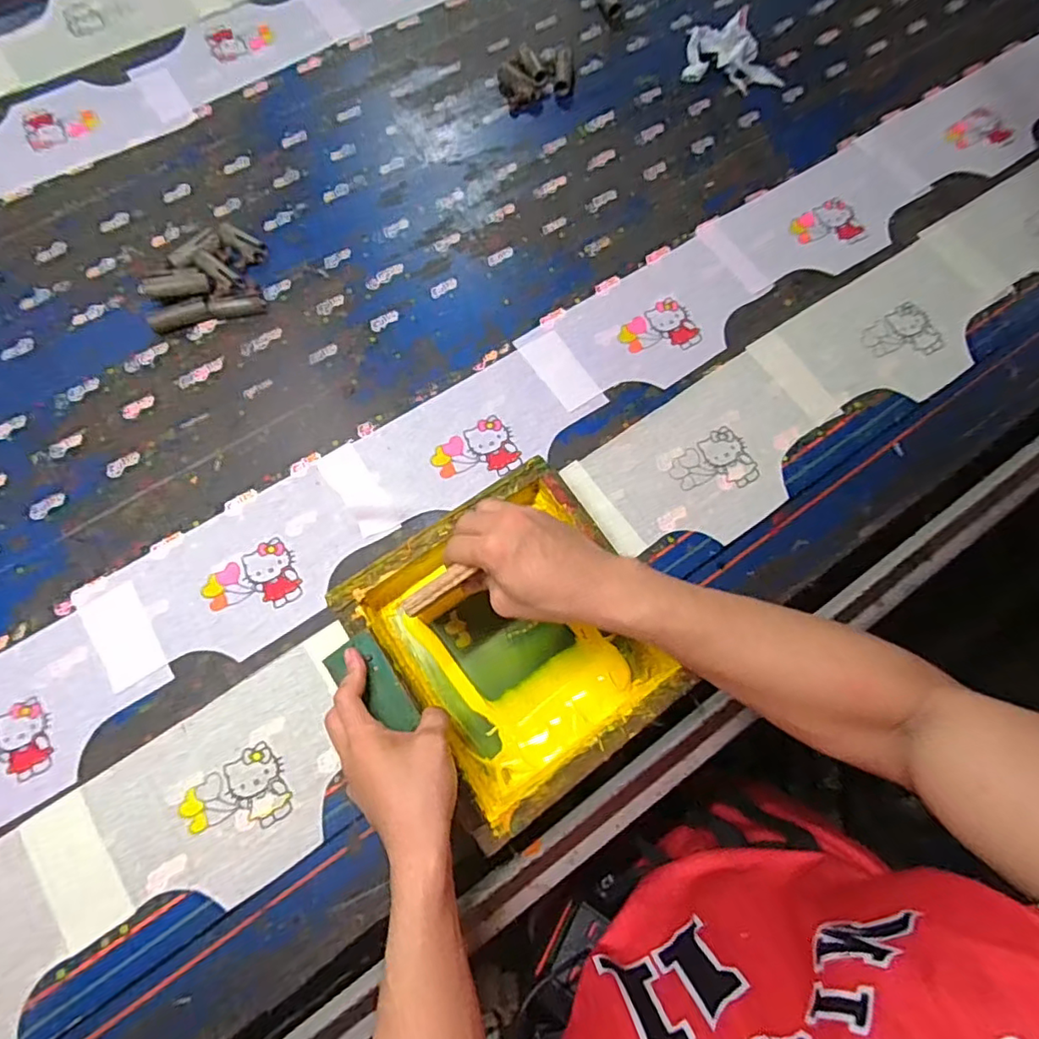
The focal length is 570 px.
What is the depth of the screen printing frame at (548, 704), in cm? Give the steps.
Edges: (424, 528), (586, 778)
Actual size ≈ 26.2 cm
Size in the image = sqrt((586 - 424)^2 + (778 - 528)^2) = 298 px
Distance = focal length * actual size / size in the image = 570 * 26.2 / 298 = 50.1 cm
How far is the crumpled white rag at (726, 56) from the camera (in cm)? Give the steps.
Edges: (681, 79), (781, 79)
Actual size ≈ 12.6 cm
Size in the image = 781 - 681 = 100 px
Distance = focal length * actual size / size in the image = 570 * 12.6 / 100 = 71.8 cm
